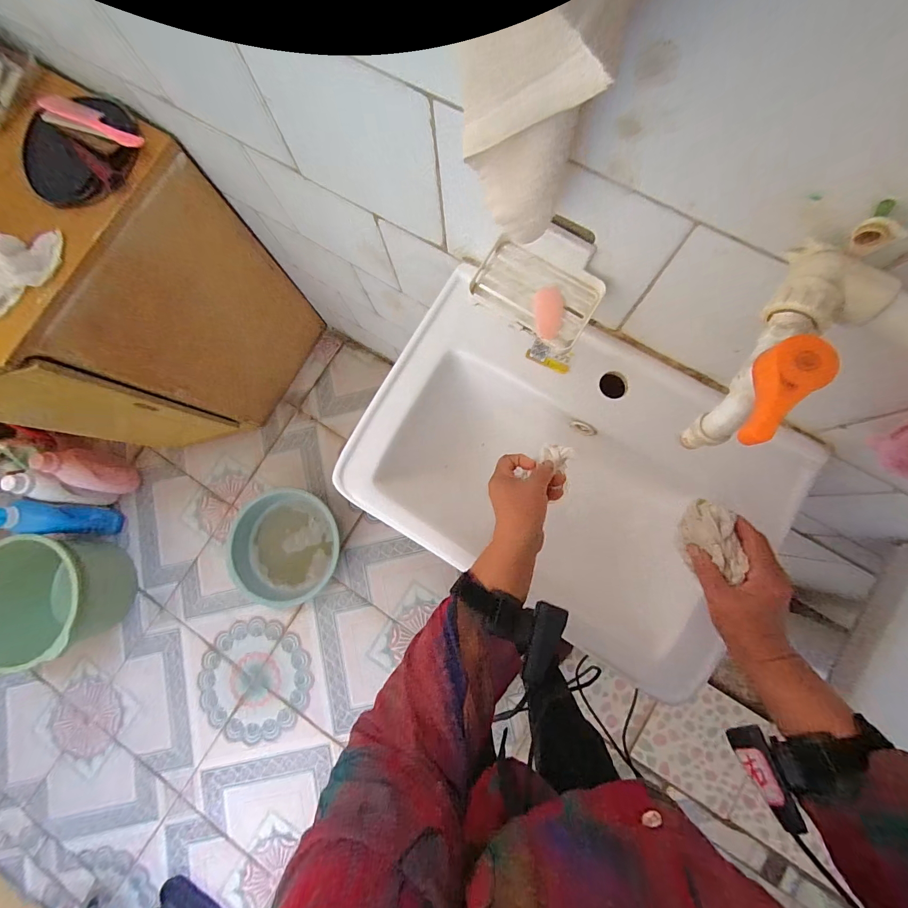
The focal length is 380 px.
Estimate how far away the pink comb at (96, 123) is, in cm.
65.9
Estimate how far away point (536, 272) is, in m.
0.373
